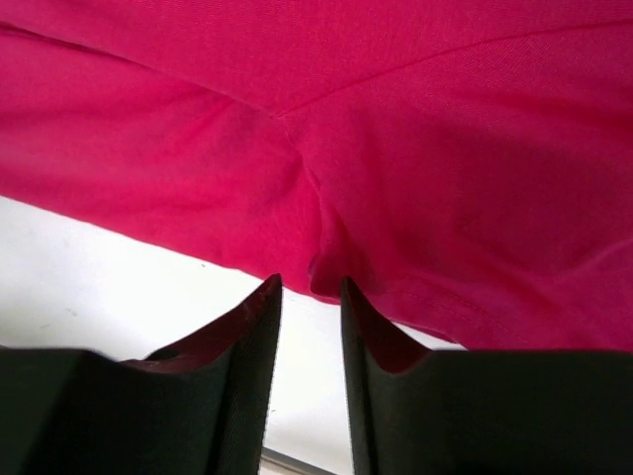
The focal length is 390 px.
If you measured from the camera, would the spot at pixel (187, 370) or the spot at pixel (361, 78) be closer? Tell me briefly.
That's the spot at pixel (187, 370).
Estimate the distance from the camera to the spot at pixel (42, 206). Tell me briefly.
Estimated at 21.7 cm.
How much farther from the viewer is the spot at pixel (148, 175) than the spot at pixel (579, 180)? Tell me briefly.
It's 5.8 cm deeper.
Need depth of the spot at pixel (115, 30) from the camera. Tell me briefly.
The camera is 14.2 cm from the spot at pixel (115, 30).
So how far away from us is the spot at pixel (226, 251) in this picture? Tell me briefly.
19.2 cm or so.
